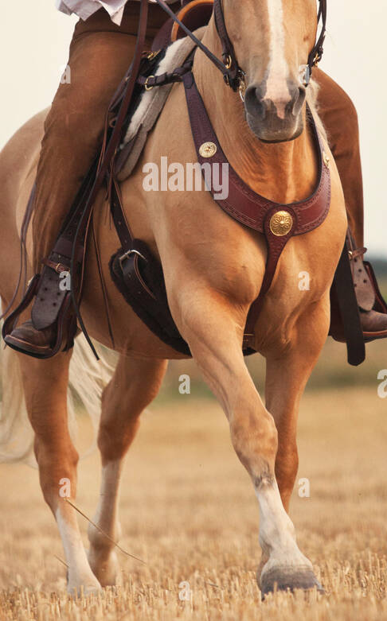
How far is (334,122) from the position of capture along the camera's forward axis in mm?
5805

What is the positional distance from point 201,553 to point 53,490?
74.2 inches

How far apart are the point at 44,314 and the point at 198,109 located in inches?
60.1

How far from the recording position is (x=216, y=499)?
41.5 feet

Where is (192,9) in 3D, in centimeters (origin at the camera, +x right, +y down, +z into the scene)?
(-1, -146, 546)

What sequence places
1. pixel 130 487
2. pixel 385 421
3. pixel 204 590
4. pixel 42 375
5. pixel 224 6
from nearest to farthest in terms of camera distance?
pixel 224 6 < pixel 204 590 < pixel 42 375 < pixel 130 487 < pixel 385 421

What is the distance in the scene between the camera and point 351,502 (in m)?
10.9

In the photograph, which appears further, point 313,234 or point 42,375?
point 42,375

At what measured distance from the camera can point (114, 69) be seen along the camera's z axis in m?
5.76

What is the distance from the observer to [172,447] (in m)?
19.6

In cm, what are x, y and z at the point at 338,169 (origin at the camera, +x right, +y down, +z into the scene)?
(75, -73, 591)

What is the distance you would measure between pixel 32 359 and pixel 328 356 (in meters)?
20.0

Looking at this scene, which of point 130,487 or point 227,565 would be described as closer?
point 227,565

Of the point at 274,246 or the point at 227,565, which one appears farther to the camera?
the point at 227,565

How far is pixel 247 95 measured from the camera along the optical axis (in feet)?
13.5

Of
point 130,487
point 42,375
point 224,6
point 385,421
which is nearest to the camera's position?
point 224,6

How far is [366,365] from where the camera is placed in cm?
2673

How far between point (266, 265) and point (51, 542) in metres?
5.71

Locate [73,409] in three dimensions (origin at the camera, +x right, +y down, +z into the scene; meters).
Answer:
(-0.79, 0.65, 7.59)

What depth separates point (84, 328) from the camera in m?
5.90

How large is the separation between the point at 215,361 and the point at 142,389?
8.53ft

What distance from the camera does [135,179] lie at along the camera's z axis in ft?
17.4

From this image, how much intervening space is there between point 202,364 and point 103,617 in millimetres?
1022
